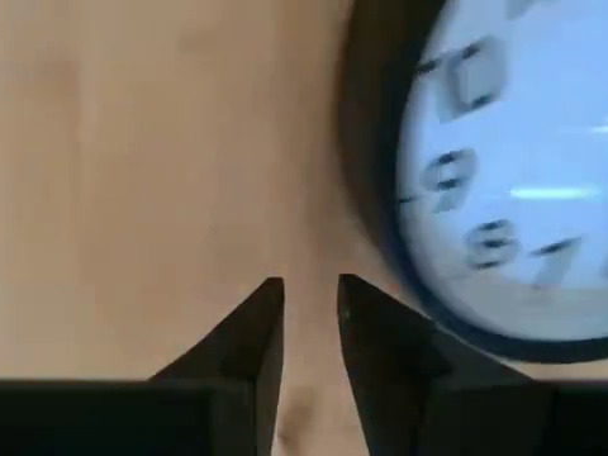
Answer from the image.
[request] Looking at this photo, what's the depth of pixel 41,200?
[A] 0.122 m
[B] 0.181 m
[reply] B
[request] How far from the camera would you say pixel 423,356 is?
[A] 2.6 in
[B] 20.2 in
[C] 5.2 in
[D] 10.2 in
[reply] A
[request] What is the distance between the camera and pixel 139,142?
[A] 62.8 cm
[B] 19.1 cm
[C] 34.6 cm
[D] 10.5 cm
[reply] B
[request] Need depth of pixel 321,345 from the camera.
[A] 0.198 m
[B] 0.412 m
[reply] A
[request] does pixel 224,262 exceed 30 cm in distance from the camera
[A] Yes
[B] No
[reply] B
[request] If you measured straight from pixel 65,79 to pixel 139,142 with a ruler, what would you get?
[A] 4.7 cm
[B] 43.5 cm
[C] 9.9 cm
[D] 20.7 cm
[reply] A
